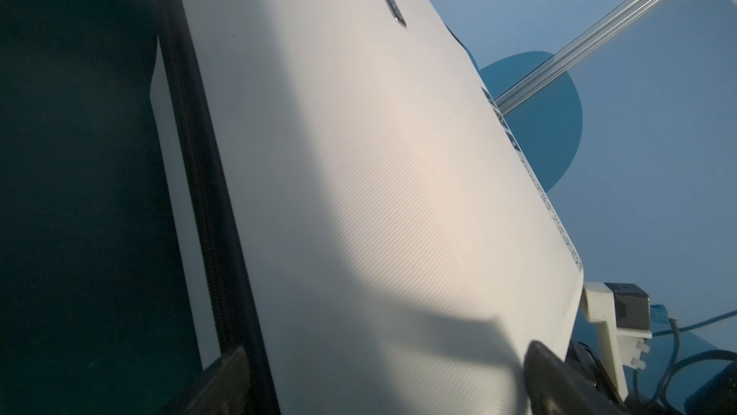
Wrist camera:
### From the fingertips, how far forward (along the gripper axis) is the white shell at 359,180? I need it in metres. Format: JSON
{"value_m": 0.024}

